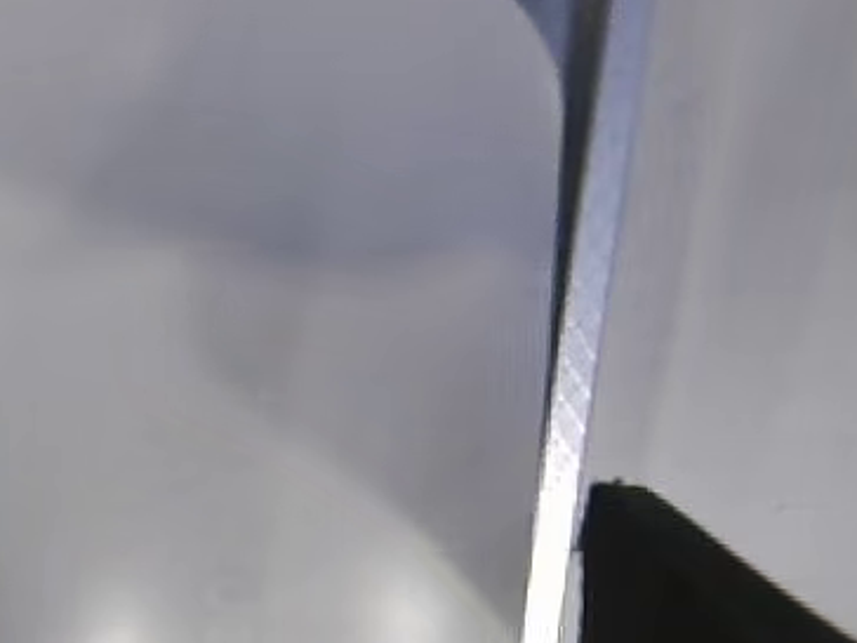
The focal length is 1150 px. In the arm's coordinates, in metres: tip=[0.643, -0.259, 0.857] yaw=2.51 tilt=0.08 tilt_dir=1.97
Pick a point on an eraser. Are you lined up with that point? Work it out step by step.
Eraser: at (215, 411)
Spot straight below the gripper: (253, 562)
Error right in the image ≈ -0.004 m
Error up in the image ≈ 0.021 m
Image right, in the arm's axes = (cos(yaw), sin(yaw)) = (cos(2.51), sin(2.51)) = (-0.807, 0.590)
Image up, in the arm's axes = (-sin(yaw), cos(yaw)) = (-0.590, -0.807)
Move = error right × image right + error up × image up = -0.004 × (-0.807, 0.590) + 0.021 × (-0.590, -0.807) = (-0.009, -0.019) m
Goal = tip + move = (0.643, -0.259) + (-0.009, -0.019) = (0.634, -0.278) m
Distance to move = √((-0.009)² + (-0.019)²) = 0.021 m
Lined up (within 0.02 m)? 0.021 ≥ 0.02, so no
